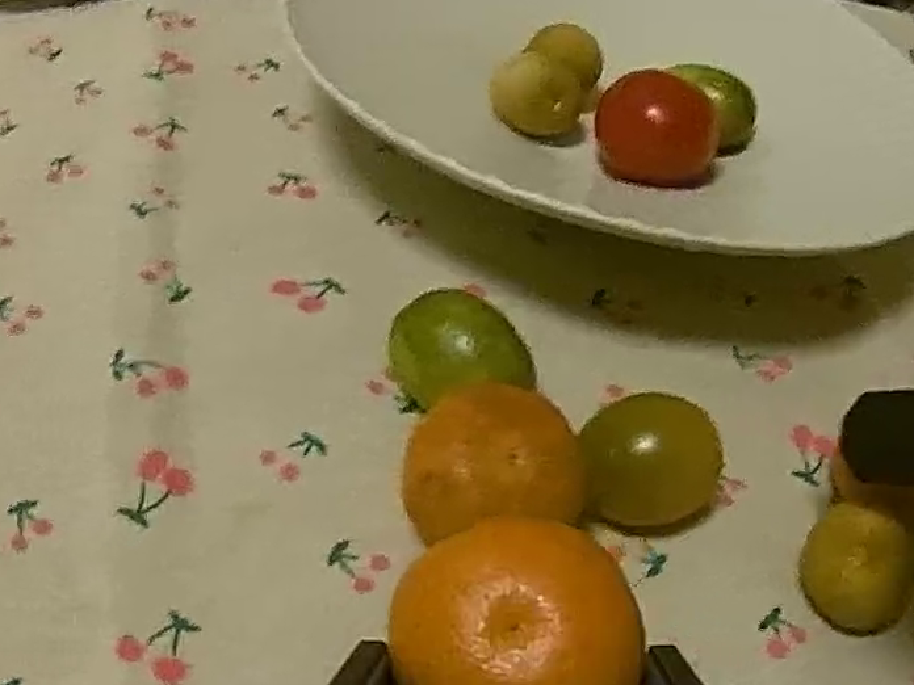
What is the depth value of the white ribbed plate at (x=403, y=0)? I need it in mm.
approx. 297 mm
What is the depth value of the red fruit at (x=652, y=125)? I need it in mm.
approx. 268 mm
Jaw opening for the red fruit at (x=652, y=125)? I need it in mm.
approx. 36 mm
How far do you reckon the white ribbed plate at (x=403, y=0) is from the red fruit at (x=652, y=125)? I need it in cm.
approx. 9.7 cm
